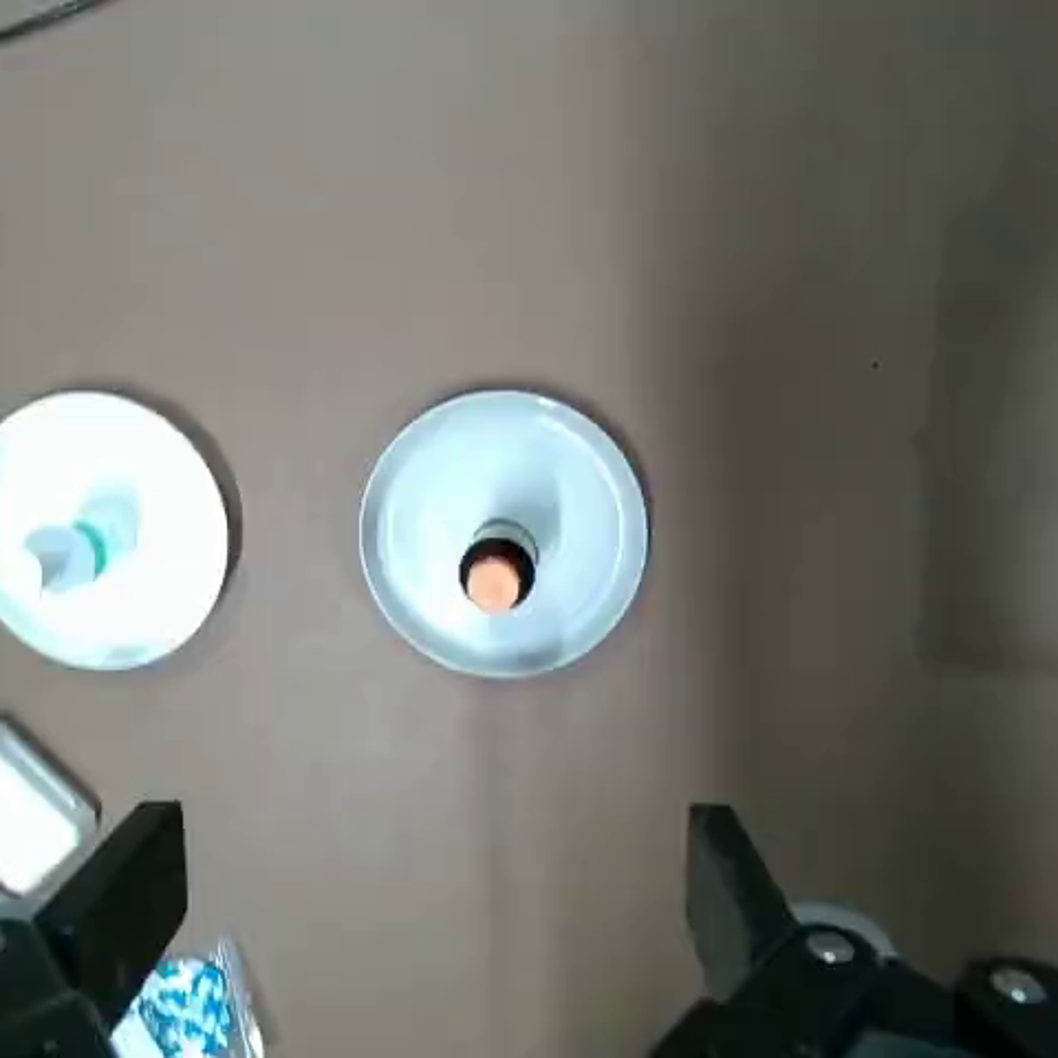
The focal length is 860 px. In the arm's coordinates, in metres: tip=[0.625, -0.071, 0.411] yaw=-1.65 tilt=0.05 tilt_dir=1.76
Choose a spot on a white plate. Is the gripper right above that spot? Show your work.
White plate: pixel (499, 452)
Where the gripper would land: (510, 546)
Error right in the picture ≈ -0.009 m
Error up in the picture ≈ 0.051 m
Picture right, in the arm's axes = (cos(yaw), sin(yaw)) = (cos(-1.65), sin(-1.65)) = (-0.079, -0.997)
Picture up, in the arm's axes = (-sin(yaw), cos(yaw)) = (0.997, -0.079)
Move = error right × picture right + error up × picture up = -0.009 × (-0.079, -0.997) + 0.051 × (0.997, -0.079) = (0.052, 0.005) m
New position = tip + move = (0.625, -0.071) + (0.052, 0.005) = (0.677, -0.066) m
Distance to move = √(0.052² + 0.005²) = 0.052 m
Lined up (within 0.02 m)? 0.052 ≥ 0.02, so no
